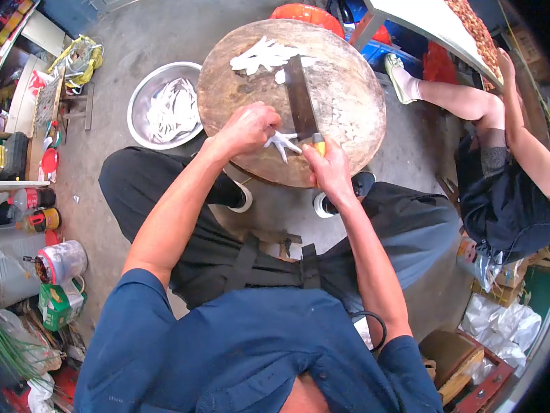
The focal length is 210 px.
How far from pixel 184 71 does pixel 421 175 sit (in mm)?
1159

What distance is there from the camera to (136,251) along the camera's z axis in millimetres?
247

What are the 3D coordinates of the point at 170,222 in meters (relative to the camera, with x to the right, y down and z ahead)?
(-0.146, 0.022, 0.273)

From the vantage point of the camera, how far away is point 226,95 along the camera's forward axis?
41.4cm

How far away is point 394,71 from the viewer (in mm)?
606

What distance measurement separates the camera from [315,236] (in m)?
0.80

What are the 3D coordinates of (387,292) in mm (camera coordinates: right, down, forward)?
(184, 135, 286)

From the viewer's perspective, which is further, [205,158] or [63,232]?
[63,232]

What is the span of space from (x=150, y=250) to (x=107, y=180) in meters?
0.14

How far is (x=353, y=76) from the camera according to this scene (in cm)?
44.9

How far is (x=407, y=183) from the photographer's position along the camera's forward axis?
32.90 inches

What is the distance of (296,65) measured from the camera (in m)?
0.35

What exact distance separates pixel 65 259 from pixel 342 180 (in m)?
1.02

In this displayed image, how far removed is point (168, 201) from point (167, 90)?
2.167 ft

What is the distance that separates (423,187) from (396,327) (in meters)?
0.85

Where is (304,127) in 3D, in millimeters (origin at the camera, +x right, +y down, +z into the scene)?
(61, -157, 400)

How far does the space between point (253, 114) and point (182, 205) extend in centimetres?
18.4

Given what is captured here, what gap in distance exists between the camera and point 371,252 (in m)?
0.31

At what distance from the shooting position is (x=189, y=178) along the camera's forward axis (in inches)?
11.39
